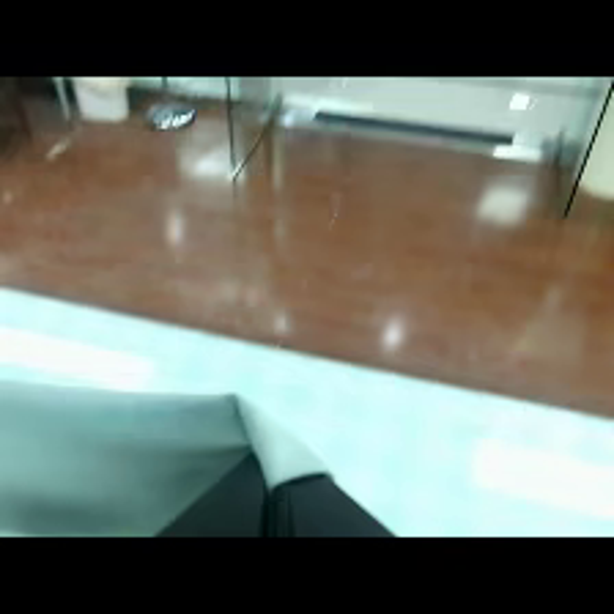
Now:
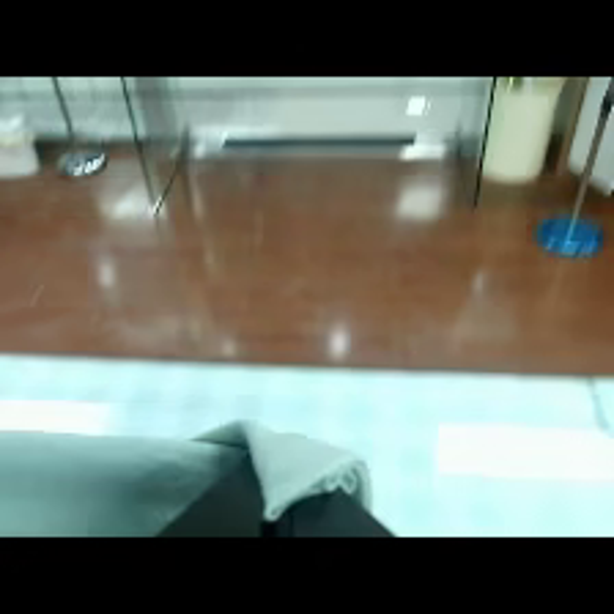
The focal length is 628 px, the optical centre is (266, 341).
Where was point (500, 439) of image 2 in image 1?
[542, 467]
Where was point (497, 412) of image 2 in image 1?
[544, 438]
